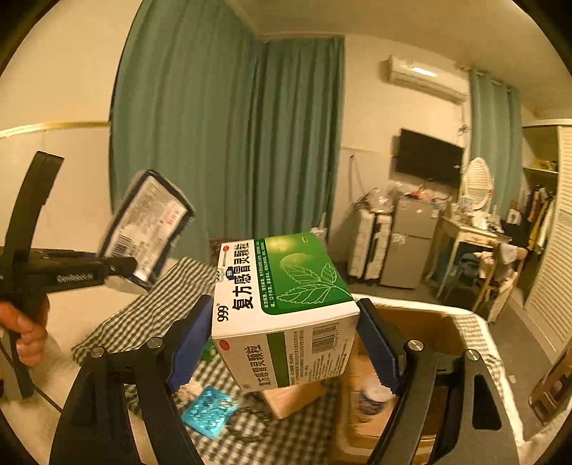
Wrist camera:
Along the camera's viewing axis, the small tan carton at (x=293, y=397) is 30.5 cm out.
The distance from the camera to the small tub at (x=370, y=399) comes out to 25.9 cm.
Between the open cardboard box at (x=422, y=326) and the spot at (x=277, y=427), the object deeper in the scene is the open cardboard box at (x=422, y=326).
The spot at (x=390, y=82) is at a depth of 156.5 cm.
